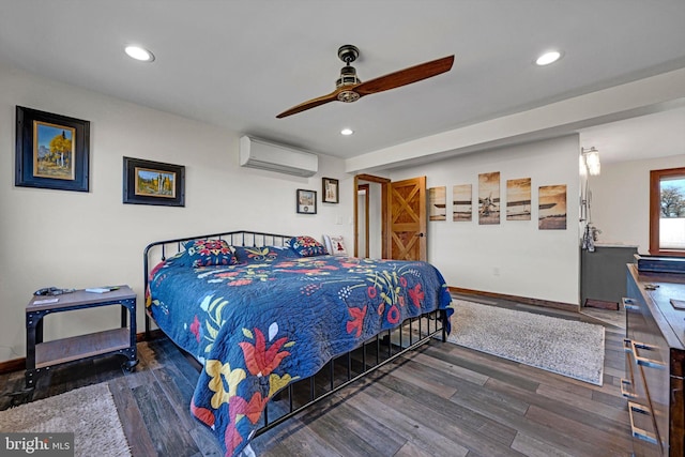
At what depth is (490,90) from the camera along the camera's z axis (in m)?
2.68

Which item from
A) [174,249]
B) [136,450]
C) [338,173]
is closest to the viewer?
[136,450]

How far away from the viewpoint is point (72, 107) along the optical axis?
2559mm

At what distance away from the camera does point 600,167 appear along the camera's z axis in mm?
5777

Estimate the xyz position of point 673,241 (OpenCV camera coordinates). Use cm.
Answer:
(626, 24, 523)

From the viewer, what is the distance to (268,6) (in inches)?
65.5

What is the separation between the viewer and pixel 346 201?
206 inches

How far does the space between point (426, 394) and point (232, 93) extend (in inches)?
121

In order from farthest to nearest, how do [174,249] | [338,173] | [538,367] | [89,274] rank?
[338,173] > [174,249] > [89,274] > [538,367]

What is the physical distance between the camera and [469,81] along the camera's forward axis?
253 cm

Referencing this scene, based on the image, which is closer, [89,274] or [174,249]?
[89,274]

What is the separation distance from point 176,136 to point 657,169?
8.11 metres

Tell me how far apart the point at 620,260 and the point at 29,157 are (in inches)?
256

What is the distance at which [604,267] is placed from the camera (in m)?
3.74

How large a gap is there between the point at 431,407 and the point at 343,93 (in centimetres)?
220

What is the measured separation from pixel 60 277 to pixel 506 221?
215 inches

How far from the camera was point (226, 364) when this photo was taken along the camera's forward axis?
1277mm

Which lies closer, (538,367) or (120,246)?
(538,367)

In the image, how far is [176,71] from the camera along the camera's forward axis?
2.33m

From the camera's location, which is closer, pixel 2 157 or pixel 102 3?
pixel 102 3

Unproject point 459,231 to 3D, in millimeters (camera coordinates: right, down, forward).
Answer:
(2083, 57, 4926)

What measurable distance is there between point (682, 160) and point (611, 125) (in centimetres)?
290

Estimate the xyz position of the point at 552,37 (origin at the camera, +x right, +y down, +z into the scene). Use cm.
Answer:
(147, -133, 194)
